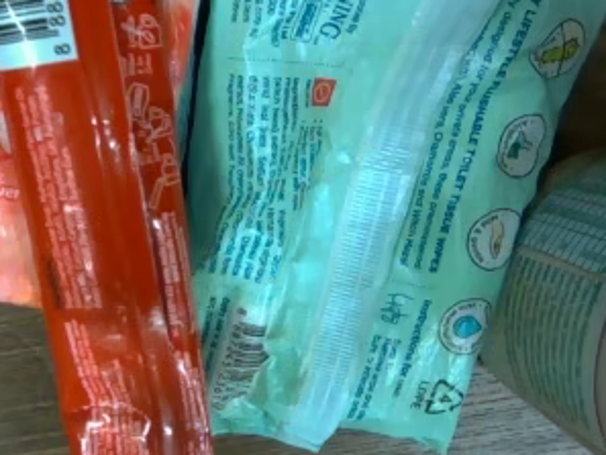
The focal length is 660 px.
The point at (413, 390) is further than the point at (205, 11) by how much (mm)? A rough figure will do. 24
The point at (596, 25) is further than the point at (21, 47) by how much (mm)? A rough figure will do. 48
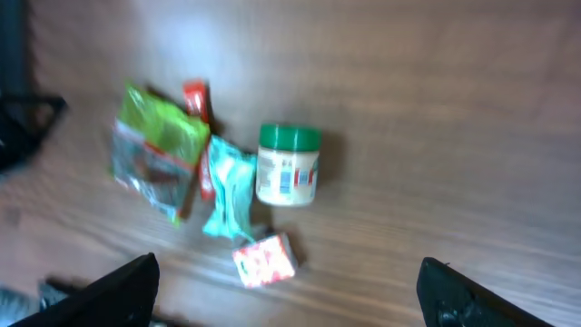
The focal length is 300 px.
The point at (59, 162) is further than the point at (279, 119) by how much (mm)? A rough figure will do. 130
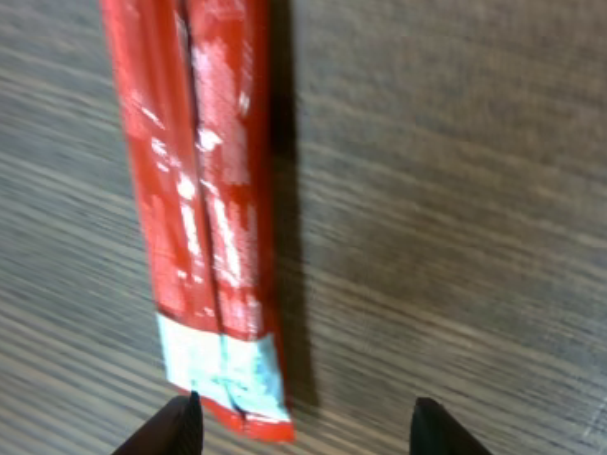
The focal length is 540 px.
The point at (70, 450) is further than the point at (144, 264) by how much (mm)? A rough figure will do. 48
